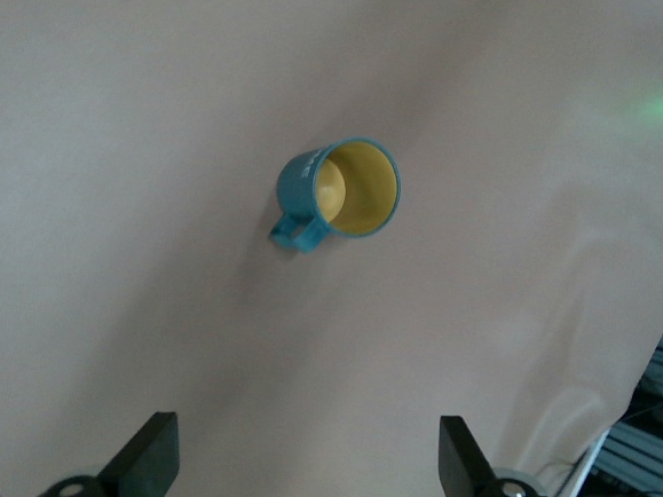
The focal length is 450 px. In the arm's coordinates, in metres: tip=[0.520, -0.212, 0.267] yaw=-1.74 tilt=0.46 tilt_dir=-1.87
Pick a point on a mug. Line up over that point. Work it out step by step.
Mug: pixel (338, 188)
Spot straight below the gripper: (194, 286)
Gap right in the image ≈ 0.142 m
Gap up in the image ≈ 0.087 m
Image right, in the arm's axes = (cos(yaw), sin(yaw)) = (cos(-1.74), sin(-1.74)) = (-0.168, -0.986)
Image up, in the arm's axes = (-sin(yaw), cos(yaw)) = (0.986, -0.168)
Move = gap right × image right + gap up × image up = 0.142 × (-0.168, -0.986) + 0.087 × (0.986, -0.168) = (0.062, -0.155) m
Target = tip + move = (0.520, -0.212) + (0.062, -0.155) = (0.582, -0.367) m
Distance to move = √(0.062² + (-0.155)²) = 0.167 m
Lined up before moving (within 0.02 m)? 0.167 ≥ 0.02, so no
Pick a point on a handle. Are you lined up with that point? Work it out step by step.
Handle: pixel (315, 230)
Spot straight below the gripper: (194, 286)
Gap right in the image ≈ 0.090 m
Gap up in the image ≈ 0.052 m
Image right, in the arm's axes = (cos(yaw), sin(yaw)) = (cos(-1.74), sin(-1.74)) = (-0.168, -0.986)
Image up, in the arm's axes = (-sin(yaw), cos(yaw)) = (0.986, -0.168)
Move = gap right × image right + gap up × image up = 0.090 × (-0.168, -0.986) + 0.052 × (0.986, -0.168) = (0.036, -0.097) m
Target = tip + move = (0.520, -0.212) + (0.036, -0.097) = (0.556, -0.309) m
Distance to move = √(0.036² + (-0.097)²) = 0.103 m
Lined up (within 0.02 m)? 0.103 ≥ 0.02, so no
